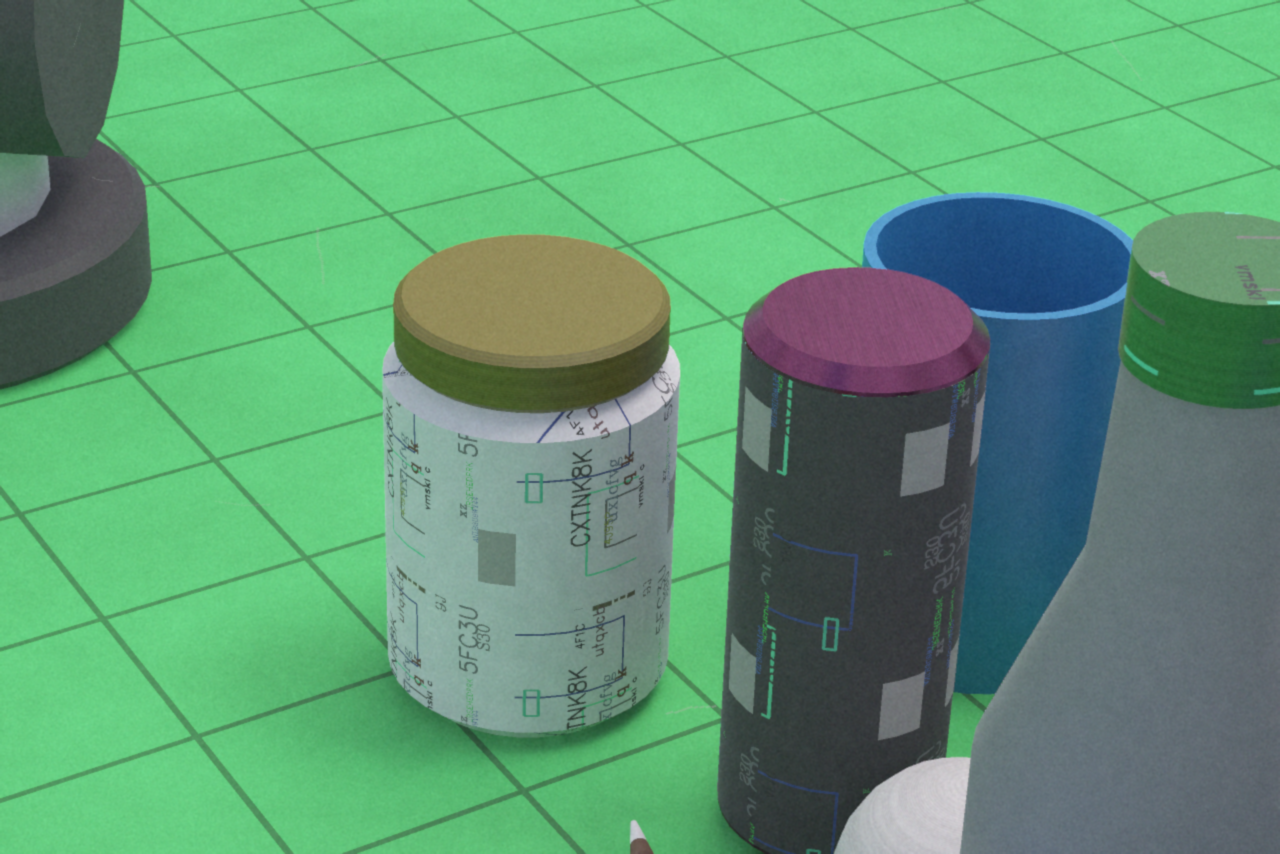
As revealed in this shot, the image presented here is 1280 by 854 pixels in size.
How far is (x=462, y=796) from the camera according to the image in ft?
2.167

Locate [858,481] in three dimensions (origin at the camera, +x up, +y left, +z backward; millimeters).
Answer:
(-11, -46, -582)

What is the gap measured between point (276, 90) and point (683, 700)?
0.398 meters

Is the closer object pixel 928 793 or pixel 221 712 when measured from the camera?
pixel 928 793

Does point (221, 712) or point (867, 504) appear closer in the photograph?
point (867, 504)

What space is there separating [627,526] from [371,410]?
18.2cm

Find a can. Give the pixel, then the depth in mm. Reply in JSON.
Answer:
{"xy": [845, 546], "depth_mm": 590}

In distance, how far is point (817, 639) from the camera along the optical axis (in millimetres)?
604

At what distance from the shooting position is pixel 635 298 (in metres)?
0.651

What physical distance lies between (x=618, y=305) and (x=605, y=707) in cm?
10.1

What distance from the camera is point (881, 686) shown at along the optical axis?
60.9cm

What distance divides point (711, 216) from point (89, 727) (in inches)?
13.14

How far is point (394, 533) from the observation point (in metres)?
0.668

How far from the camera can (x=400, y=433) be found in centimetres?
65.0

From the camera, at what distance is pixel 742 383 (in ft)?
1.953

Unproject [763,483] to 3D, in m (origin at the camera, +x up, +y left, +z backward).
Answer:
(-0.012, -0.026, -0.594)

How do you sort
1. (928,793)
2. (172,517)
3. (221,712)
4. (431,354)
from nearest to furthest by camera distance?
(928,793) → (431,354) → (221,712) → (172,517)

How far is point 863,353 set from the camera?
0.577 meters
